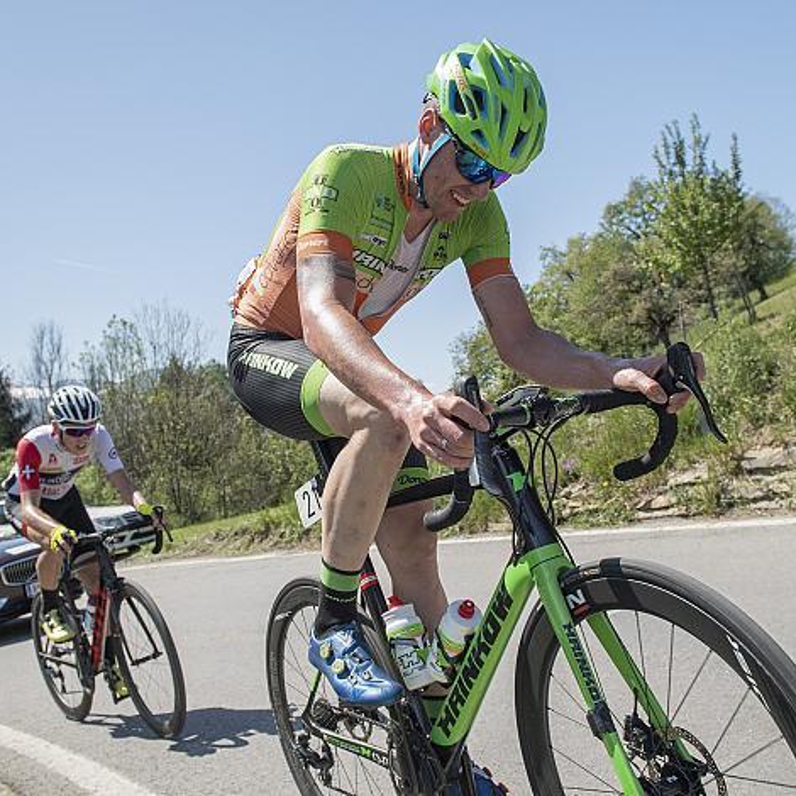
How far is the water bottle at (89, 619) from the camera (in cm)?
561.3
